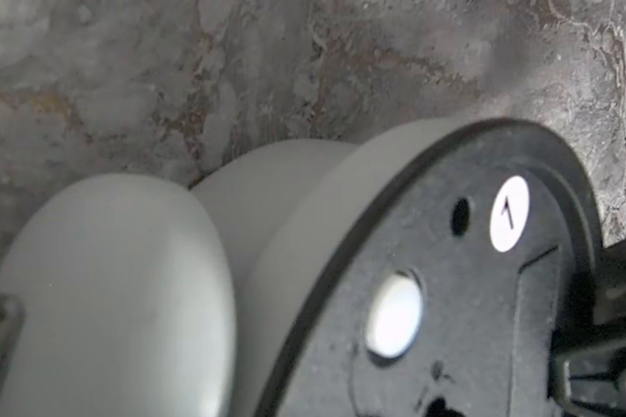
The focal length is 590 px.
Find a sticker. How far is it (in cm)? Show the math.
Location: (512, 200)
Edge pixels: (497, 250), (521, 178)
Size in the image = √((521 - 497)² + (250 - 178)²) = 76 px
True size ≈ 1.2 cm
Depth = focal length · true size / size in the image = 590 · 1.2 / 76 = 9.3 cm
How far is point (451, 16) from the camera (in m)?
0.159
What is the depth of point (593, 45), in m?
0.219
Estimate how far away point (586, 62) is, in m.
0.217
